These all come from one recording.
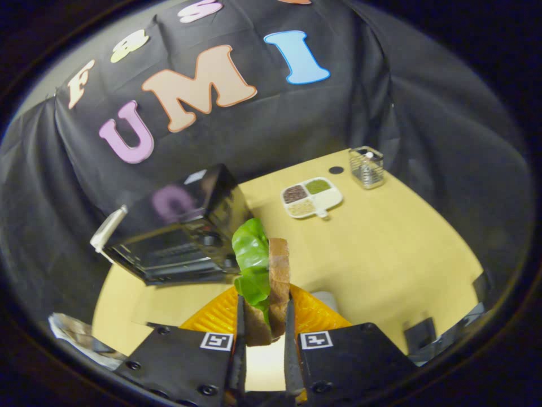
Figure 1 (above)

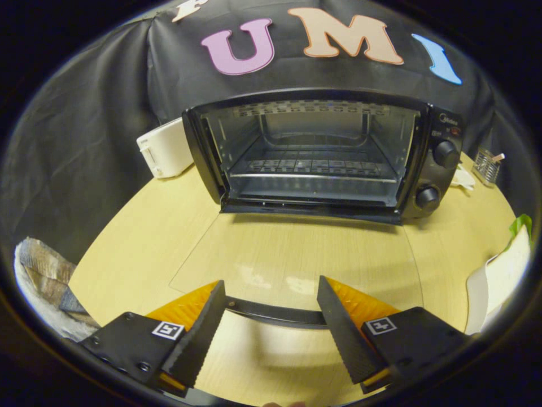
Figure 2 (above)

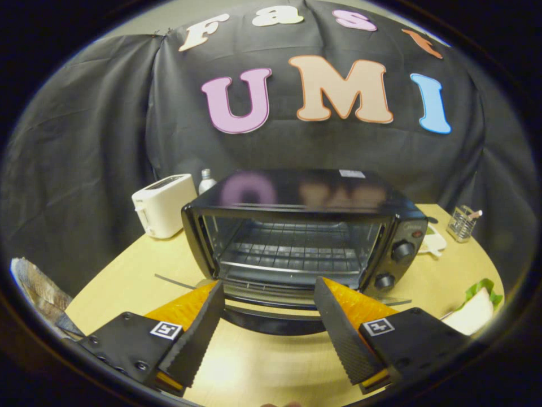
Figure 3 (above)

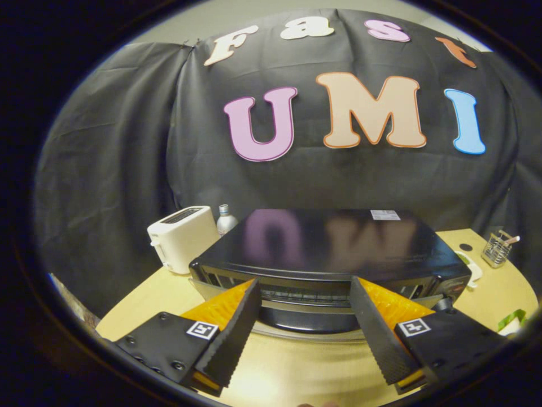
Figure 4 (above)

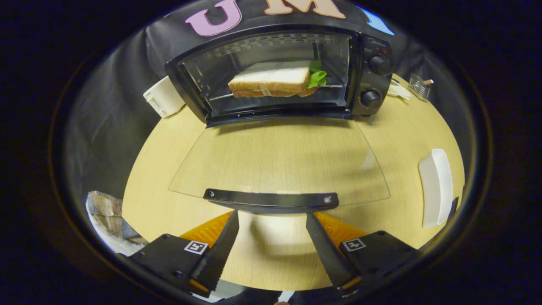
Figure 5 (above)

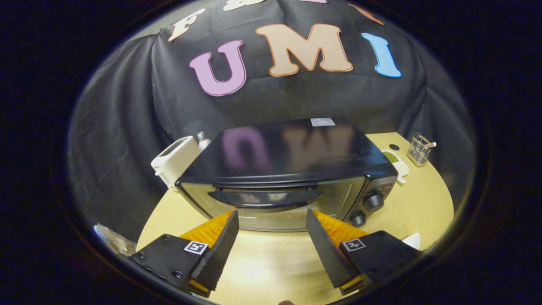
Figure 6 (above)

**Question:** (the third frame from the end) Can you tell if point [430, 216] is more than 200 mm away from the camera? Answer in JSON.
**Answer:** {"estimate": true}

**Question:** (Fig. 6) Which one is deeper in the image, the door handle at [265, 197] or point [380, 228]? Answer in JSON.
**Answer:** {"estimate": "point [380, 228]"}

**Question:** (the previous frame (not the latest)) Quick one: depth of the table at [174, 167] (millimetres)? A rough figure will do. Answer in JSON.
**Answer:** {"estimate_mm": 236}

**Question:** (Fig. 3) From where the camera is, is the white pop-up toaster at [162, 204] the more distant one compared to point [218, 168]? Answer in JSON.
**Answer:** {"estimate": false}

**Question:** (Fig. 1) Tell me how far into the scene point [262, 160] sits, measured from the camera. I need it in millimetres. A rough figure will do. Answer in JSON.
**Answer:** {"estimate_mm": 747}

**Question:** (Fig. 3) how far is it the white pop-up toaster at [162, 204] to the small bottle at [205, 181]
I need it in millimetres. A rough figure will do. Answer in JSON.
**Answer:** {"estimate_mm": 141}

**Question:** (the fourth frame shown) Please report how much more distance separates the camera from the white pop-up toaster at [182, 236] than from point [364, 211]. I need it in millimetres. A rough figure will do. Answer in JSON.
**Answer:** {"estimate_mm": 135}

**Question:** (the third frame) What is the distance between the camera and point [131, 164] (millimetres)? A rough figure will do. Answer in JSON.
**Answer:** {"estimate_mm": 653}

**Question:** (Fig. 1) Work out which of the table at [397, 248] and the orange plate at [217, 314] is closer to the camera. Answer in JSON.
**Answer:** {"estimate": "orange plate"}

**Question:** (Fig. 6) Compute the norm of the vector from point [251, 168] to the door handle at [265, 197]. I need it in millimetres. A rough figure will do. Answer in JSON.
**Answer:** {"estimate_mm": 53}

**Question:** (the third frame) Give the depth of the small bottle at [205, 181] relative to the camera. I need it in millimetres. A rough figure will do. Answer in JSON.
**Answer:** {"estimate_mm": 484}

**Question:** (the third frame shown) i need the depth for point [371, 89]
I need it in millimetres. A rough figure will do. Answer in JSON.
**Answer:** {"estimate_mm": 462}

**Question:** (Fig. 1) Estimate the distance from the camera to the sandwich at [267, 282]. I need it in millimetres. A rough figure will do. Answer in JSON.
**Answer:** {"estimate_mm": 108}

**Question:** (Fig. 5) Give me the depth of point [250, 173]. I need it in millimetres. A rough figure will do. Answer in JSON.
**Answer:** {"estimate_mm": 198}

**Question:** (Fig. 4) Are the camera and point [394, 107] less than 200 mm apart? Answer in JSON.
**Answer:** {"estimate": false}

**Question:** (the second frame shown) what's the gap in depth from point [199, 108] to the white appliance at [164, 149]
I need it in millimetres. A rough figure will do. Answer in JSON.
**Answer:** {"estimate_mm": 219}

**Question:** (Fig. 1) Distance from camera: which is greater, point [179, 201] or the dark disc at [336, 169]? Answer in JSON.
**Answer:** {"estimate": "dark disc at [336, 169]"}

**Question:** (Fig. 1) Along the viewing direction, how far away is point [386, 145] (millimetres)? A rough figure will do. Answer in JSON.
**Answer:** {"estimate_mm": 762}

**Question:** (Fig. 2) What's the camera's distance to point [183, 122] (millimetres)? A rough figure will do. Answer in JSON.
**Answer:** {"estimate_mm": 195}

